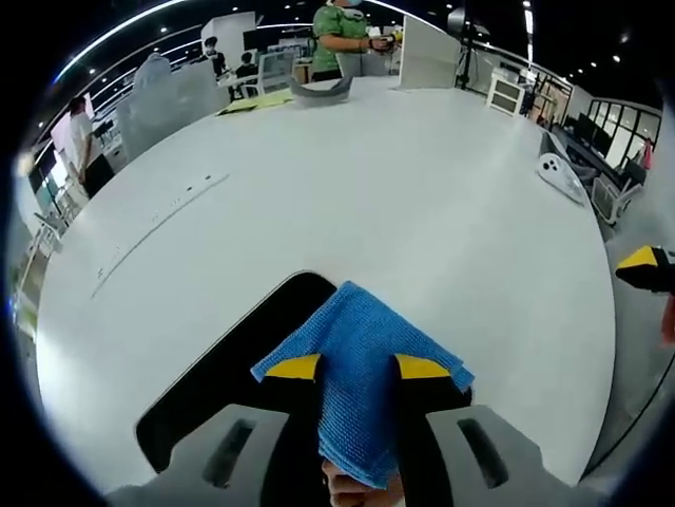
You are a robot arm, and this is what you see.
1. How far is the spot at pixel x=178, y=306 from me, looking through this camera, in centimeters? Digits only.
15.2
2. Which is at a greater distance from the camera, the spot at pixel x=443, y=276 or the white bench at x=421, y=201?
white bench at x=421, y=201
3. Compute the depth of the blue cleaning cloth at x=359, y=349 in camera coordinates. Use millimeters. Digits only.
119
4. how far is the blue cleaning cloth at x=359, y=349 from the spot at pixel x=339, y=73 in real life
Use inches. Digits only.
57.9
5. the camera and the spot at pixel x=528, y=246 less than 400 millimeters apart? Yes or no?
Yes
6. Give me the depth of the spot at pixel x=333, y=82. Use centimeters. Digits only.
81.0
